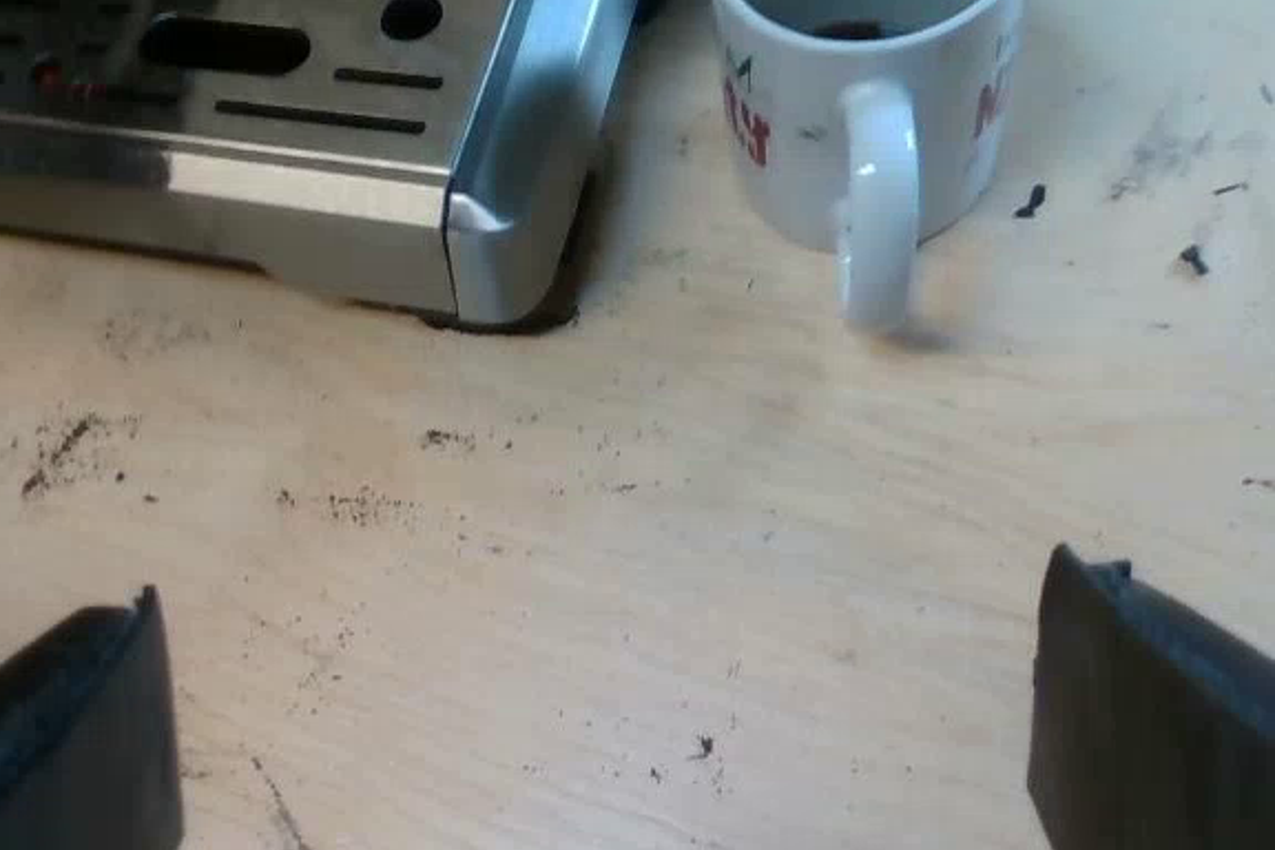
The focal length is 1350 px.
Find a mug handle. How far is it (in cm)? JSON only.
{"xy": [877, 215], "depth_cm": 33.2}
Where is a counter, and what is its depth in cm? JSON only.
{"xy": [589, 558], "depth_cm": 38.5}
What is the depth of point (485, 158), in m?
0.386
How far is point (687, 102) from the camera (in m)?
0.454
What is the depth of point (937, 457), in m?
0.382
